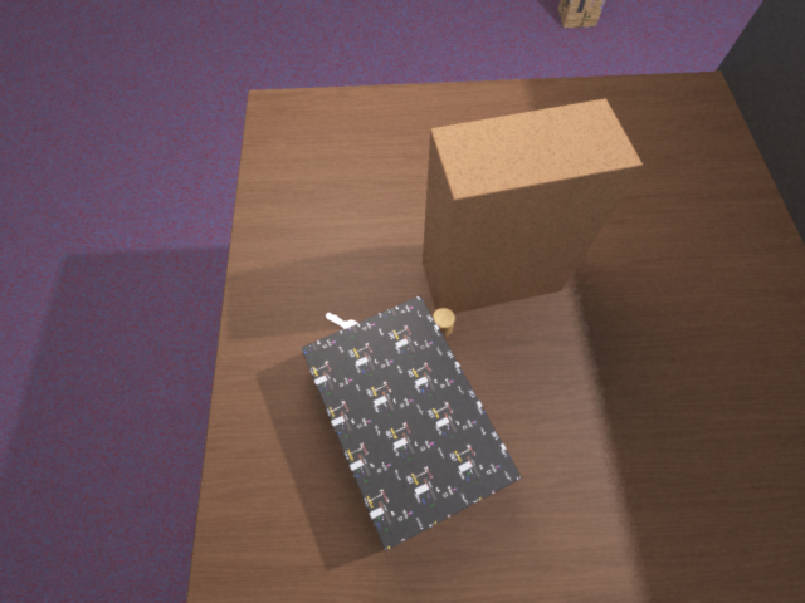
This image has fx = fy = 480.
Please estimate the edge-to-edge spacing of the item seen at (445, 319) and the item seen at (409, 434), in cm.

0.6

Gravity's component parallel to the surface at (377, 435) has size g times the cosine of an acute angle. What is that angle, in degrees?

90

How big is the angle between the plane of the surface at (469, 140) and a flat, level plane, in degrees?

0

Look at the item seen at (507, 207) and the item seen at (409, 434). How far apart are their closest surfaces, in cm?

2.2

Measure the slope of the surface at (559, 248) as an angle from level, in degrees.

90

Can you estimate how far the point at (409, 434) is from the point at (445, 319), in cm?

15.9

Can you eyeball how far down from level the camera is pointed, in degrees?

65

